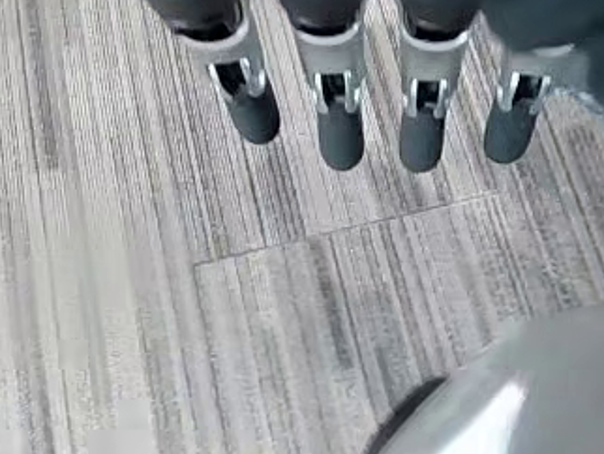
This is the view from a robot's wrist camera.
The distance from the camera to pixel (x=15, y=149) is 58.7 centimetres.
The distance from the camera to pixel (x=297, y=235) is 53.1 centimetres.
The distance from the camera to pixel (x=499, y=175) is 52.4 centimetres.
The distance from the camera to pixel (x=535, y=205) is 51.1 centimetres.
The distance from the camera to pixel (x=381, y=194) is 53.4 centimetres.
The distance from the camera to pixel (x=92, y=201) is 56.2 centimetres.
